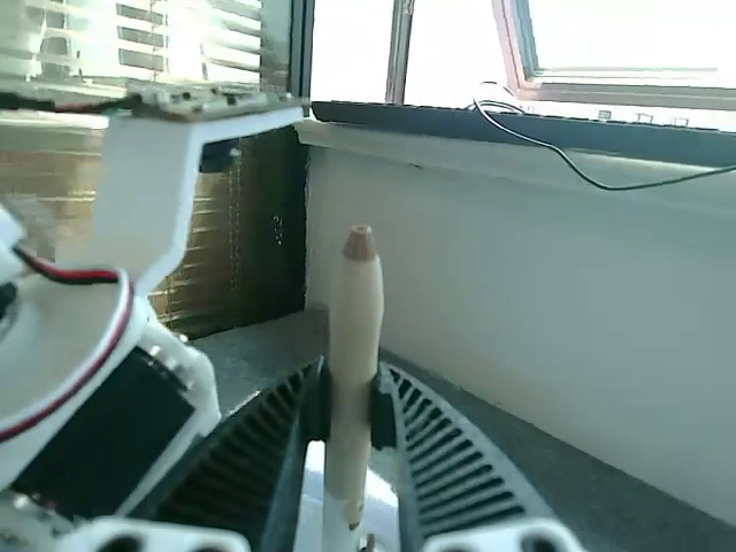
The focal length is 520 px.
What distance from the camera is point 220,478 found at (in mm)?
87

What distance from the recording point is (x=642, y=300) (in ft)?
1.426

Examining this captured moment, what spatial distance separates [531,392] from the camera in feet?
1.740

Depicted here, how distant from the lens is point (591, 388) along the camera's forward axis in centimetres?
48.1

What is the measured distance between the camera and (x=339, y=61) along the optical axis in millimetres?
750

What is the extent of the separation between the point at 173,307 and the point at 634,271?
56.4 cm

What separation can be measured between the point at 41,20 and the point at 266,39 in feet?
0.839

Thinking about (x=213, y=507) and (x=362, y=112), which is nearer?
(x=213, y=507)

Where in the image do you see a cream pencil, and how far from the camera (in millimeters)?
[351,323], 115 millimeters

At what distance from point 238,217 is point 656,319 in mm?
534

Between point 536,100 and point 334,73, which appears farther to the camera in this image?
point 536,100

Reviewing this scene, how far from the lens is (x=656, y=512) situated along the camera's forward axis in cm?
42.8

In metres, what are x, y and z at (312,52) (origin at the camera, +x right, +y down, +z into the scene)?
(-0.096, -0.308, 0.714)

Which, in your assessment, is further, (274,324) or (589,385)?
(274,324)

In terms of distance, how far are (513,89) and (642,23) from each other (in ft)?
0.745

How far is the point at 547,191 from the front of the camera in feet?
1.579

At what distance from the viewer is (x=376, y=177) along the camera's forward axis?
0.662 meters

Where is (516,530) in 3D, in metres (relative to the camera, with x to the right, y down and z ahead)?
(0.019, 0.037, 0.075)
